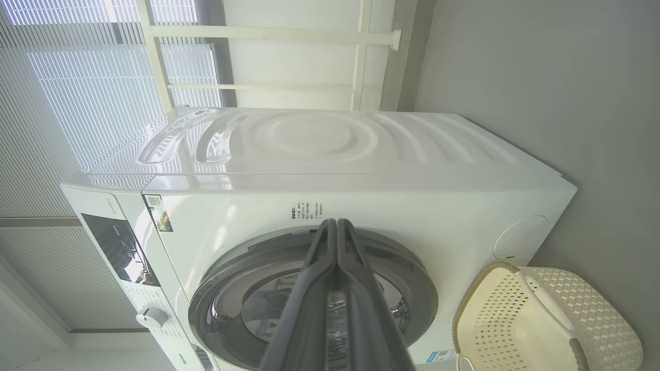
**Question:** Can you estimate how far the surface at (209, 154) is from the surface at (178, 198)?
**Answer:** 126mm

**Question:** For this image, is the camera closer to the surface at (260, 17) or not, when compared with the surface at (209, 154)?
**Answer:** No

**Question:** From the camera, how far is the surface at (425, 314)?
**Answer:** 510mm

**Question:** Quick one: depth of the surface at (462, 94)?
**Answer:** 764mm

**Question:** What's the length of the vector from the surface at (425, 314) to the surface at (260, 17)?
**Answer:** 1244mm

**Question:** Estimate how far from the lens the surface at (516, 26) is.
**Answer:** 555mm

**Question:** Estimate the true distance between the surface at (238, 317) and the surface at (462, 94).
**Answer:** 859mm

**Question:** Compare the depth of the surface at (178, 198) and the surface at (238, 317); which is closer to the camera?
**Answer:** The surface at (178, 198)

